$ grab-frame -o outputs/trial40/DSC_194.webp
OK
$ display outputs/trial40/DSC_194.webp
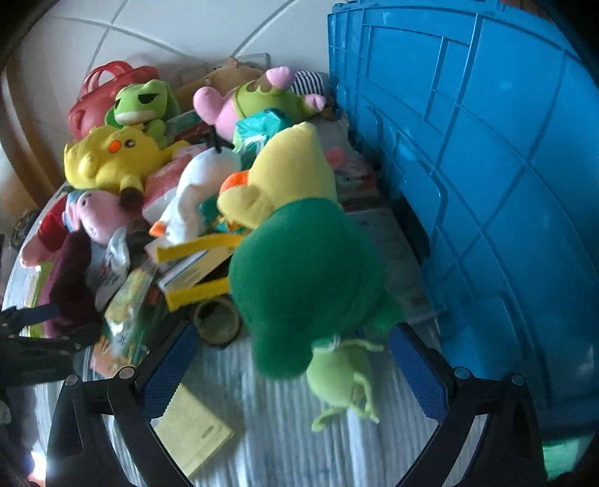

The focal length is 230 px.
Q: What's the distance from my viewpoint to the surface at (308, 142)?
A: The camera is separated from the surface at (308, 142) by 17.0 cm.
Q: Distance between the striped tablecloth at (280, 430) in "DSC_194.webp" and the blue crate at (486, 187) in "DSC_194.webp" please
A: The segment joining the striped tablecloth at (280, 430) in "DSC_194.webp" and the blue crate at (486, 187) in "DSC_194.webp" has a length of 25.6 cm.
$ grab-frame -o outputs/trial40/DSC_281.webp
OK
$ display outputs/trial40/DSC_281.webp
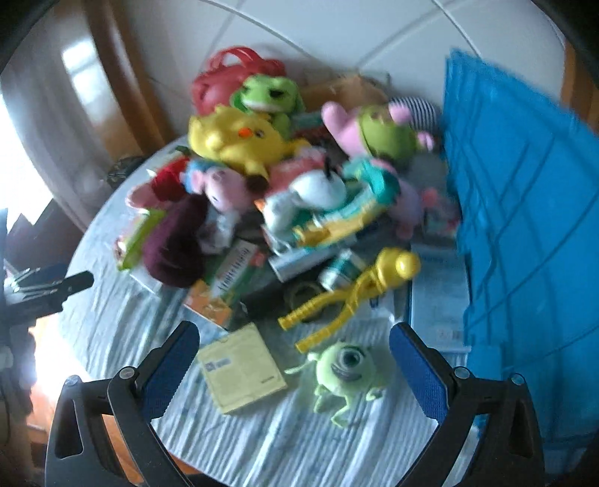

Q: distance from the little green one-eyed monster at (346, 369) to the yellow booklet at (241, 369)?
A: The 3D distance between the little green one-eyed monster at (346, 369) and the yellow booklet at (241, 369) comes to 13.8 cm.
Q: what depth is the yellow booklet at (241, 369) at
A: The range from the camera to the yellow booklet at (241, 369) is 27.4 cm.
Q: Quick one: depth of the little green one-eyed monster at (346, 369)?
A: Measured from the camera, the little green one-eyed monster at (346, 369) is 22.4 cm away.
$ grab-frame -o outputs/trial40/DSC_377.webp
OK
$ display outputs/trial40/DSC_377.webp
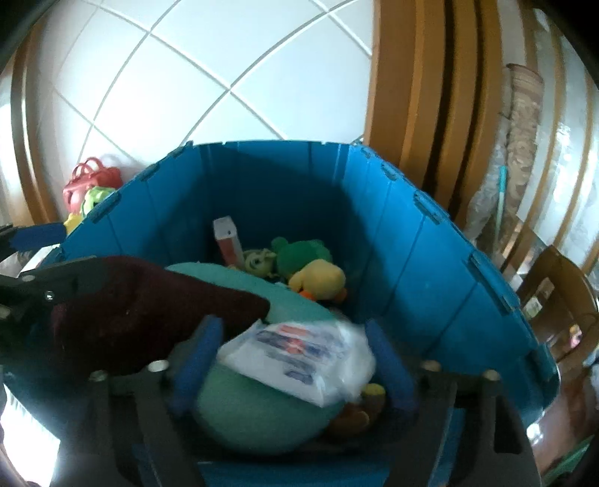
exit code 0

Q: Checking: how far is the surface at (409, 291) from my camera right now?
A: The camera is separated from the surface at (409, 291) by 24.3 cm.
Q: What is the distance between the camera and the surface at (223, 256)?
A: From where the picture was taken, the surface at (223, 256) is about 50.7 cm away.
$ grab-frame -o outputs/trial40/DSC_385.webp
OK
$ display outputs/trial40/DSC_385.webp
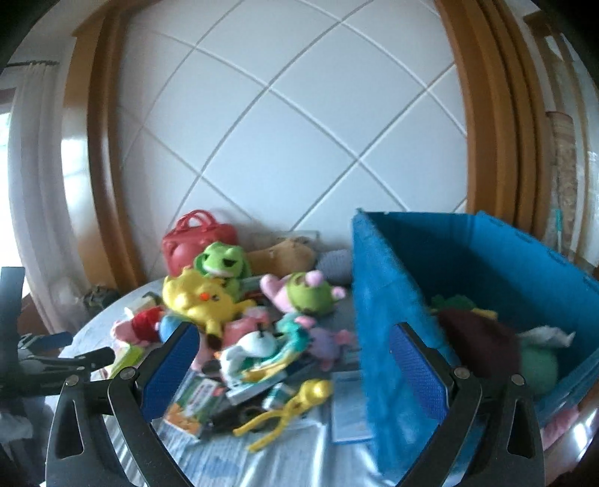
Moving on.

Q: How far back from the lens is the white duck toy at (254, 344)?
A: The white duck toy at (254, 344) is at a depth of 42.2 cm.
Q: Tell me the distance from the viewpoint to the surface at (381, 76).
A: The camera is separated from the surface at (381, 76) by 60.3 cm.
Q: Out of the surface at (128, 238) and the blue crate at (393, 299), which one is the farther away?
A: Measured from the camera, the farther of the surface at (128, 238) and the blue crate at (393, 299) is the surface at (128, 238).
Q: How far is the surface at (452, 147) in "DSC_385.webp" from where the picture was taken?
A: The distance from the camera to the surface at (452, 147) in "DSC_385.webp" is 66.2 cm.
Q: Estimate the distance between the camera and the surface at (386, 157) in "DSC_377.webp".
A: From the lens, the surface at (386, 157) in "DSC_377.webp" is about 63.4 cm away.
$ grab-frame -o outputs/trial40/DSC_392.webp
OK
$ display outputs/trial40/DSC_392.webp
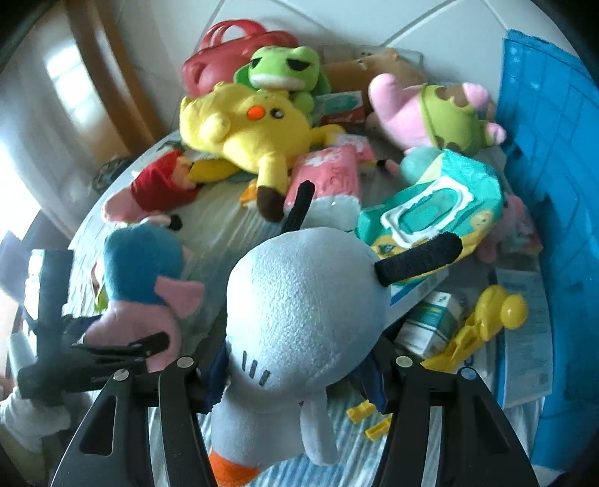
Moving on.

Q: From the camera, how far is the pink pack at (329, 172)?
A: The photo places the pink pack at (329, 172) at a depth of 24.4 cm.
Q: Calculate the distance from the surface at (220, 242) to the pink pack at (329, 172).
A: A straight line from the surface at (220, 242) to the pink pack at (329, 172) would be 17.5 cm long.
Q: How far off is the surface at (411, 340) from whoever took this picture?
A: Seen from the camera, the surface at (411, 340) lies at a depth of 17.0 cm.
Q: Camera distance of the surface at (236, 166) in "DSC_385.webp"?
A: Relative to the camera, the surface at (236, 166) in "DSC_385.webp" sits at a depth of 79.7 cm.
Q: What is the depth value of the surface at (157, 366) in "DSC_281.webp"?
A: The surface at (157, 366) in "DSC_281.webp" appears at a camera distance of 6.9 cm.
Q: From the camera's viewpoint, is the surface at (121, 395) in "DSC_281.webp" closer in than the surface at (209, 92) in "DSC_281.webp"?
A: Yes
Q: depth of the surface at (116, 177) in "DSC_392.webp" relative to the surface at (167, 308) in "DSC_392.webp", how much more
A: From the camera, the surface at (116, 177) in "DSC_392.webp" is more distant than the surface at (167, 308) in "DSC_392.webp" by 43.2 cm.
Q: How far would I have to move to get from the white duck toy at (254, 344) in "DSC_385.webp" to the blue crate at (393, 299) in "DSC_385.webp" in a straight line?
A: As the crow flies, the white duck toy at (254, 344) in "DSC_385.webp" to the blue crate at (393, 299) in "DSC_385.webp" is 29.6 cm.
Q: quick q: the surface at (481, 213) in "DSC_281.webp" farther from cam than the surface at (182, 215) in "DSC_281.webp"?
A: No
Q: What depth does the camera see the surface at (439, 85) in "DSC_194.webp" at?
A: In camera coordinates, the surface at (439, 85) in "DSC_194.webp" has a depth of 10.0 cm.
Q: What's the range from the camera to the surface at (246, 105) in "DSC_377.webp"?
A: The estimated depth of the surface at (246, 105) in "DSC_377.webp" from the camera is 61.4 cm.
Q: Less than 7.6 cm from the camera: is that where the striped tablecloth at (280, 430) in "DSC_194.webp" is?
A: No
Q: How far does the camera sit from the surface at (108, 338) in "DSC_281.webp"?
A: The range from the camera to the surface at (108, 338) in "DSC_281.webp" is 32.5 cm.
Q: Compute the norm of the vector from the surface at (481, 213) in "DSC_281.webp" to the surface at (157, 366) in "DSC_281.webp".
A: distance from the surface at (481, 213) in "DSC_281.webp" to the surface at (157, 366) in "DSC_281.webp" is roughly 29.9 cm
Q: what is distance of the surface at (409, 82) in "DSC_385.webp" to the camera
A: The distance from the camera to the surface at (409, 82) in "DSC_385.webp" is 59.3 cm.
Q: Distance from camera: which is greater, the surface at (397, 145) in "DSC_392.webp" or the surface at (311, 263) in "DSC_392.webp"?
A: Of the surface at (397, 145) in "DSC_392.webp" and the surface at (311, 263) in "DSC_392.webp", the camera is farther from the surface at (397, 145) in "DSC_392.webp".
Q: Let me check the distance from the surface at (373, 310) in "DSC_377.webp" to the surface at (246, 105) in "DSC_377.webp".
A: As the crow flies, the surface at (373, 310) in "DSC_377.webp" to the surface at (246, 105) in "DSC_377.webp" is 68.7 cm.
